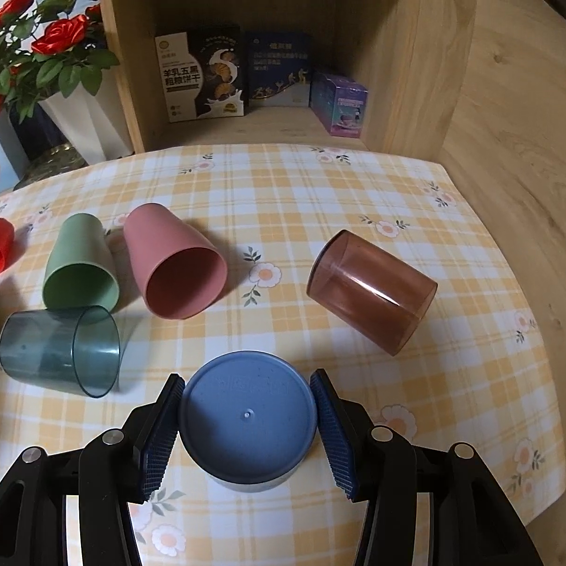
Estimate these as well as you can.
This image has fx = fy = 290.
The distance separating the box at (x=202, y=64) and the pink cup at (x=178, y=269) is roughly 48.9 centimetres.
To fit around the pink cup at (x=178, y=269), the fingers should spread 6.2 centimetres.
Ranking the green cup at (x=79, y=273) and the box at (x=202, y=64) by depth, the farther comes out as the box.
